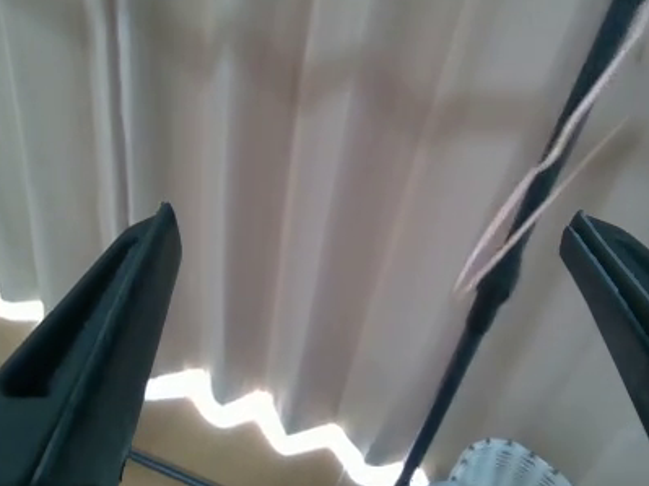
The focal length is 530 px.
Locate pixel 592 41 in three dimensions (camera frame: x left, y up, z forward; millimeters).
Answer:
(-315, 236, 610)

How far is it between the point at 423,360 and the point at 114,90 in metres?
0.707

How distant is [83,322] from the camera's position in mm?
139

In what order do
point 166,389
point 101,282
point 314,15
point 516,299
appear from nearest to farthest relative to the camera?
point 101,282, point 314,15, point 516,299, point 166,389

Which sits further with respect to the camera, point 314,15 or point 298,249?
point 298,249

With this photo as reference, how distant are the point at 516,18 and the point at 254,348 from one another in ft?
2.512

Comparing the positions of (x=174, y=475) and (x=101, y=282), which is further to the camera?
(x=174, y=475)

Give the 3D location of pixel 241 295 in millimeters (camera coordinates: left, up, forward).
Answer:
(155, -100, 1008)

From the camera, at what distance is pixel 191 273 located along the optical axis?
102.1 centimetres

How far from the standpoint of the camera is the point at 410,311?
0.926m

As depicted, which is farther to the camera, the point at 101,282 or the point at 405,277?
the point at 405,277

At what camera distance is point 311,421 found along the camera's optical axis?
1138mm

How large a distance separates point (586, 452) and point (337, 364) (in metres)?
0.516

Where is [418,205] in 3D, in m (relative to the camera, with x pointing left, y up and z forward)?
(-0.143, 0.055, 0.793)

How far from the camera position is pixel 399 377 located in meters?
1.035

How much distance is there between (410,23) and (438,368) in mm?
617

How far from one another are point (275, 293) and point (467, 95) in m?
0.501

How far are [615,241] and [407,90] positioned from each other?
0.570 meters

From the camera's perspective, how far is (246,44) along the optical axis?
2.381 ft

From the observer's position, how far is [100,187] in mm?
949

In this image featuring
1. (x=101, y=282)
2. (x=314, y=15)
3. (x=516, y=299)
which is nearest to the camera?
(x=101, y=282)

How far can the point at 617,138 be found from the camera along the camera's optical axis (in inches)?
26.34

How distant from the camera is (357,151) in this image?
0.777 meters
